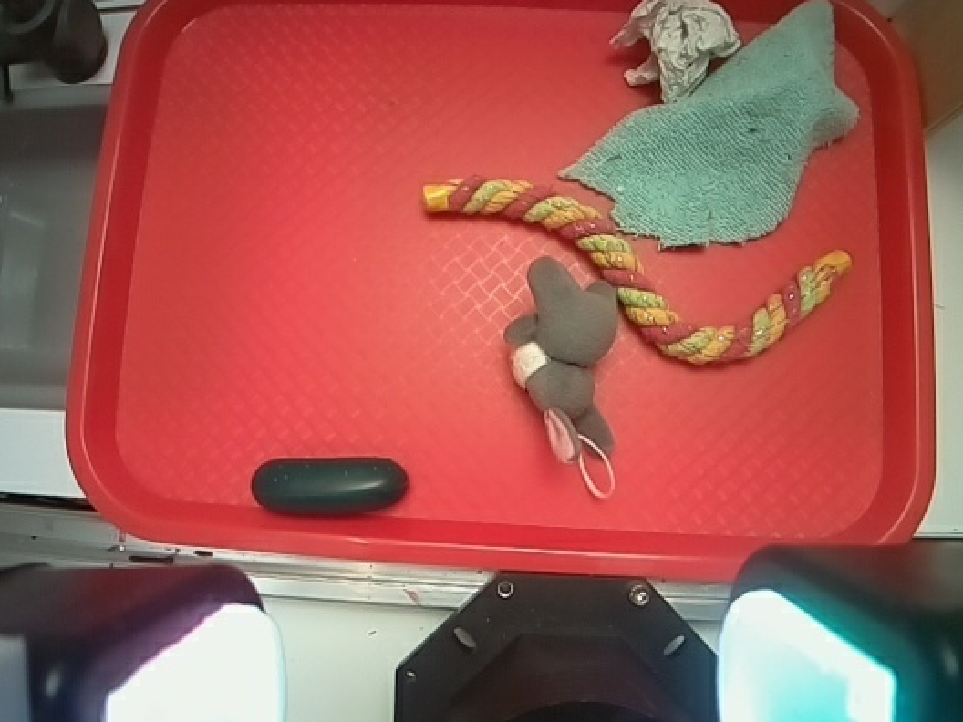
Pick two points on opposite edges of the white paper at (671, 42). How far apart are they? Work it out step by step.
True span ≈ 5.4 cm
Edges: (630, 84), (712, 2)
Span in pixels = sqrt((712 - 630)^2 + (84 - 2)^2) = 116 px
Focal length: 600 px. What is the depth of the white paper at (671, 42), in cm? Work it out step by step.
Distance from the camera = focal length * true span / span in pixels = 600 * 5.4 / 116 = 27.9 cm
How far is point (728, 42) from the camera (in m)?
0.288
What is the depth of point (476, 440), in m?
0.310
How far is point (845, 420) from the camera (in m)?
0.302
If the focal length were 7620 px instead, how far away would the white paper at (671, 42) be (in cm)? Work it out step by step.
Distance from the camera = focal length * true span / span in pixels = 7620 * 5.4 / 116 = 354.7 cm
